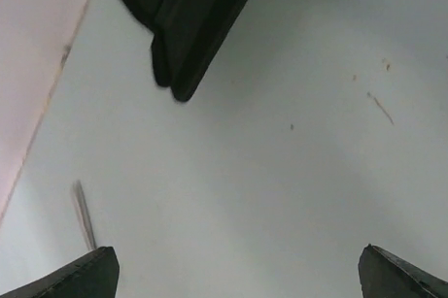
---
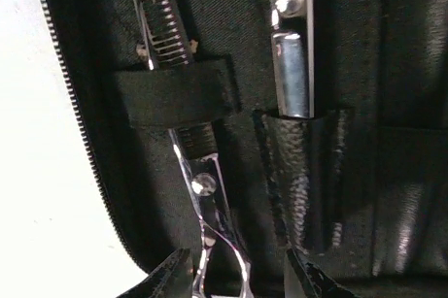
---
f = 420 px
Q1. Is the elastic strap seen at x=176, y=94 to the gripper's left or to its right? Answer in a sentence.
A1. To line up with the elastic strap seen at x=176, y=94, the gripper must shift left.

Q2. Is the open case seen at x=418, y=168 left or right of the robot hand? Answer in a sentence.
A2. The side of the gripper that the open case seen at x=418, y=168 is on is the right.

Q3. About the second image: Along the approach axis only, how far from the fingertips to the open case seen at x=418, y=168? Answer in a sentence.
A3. Moving straight along its axis, the tool tip reaches the level of the open case seen at x=418, y=168 after 13 millimeters.

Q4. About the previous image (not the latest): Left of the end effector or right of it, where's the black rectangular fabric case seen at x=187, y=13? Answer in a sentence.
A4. The black rectangular fabric case seen at x=187, y=13 lies to the gripper's left.

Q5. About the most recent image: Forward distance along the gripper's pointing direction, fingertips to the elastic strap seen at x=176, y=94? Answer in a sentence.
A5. The approach-axis offset between the TCP and the elastic strap seen at x=176, y=94 is 25 millimeters.

